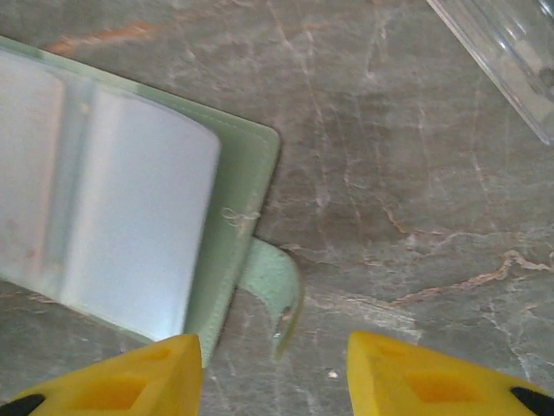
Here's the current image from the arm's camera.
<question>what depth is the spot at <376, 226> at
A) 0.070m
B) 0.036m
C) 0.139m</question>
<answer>C)</answer>
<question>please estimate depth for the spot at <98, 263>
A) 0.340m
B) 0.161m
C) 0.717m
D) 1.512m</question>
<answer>B)</answer>
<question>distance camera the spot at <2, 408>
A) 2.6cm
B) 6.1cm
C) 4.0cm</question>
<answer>B)</answer>
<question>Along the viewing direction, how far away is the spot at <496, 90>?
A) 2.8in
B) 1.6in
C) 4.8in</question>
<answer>C)</answer>
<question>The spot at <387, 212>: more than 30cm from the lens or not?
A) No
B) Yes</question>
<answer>A)</answer>
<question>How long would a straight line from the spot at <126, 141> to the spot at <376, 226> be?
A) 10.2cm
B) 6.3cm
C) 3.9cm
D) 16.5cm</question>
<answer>A)</answer>
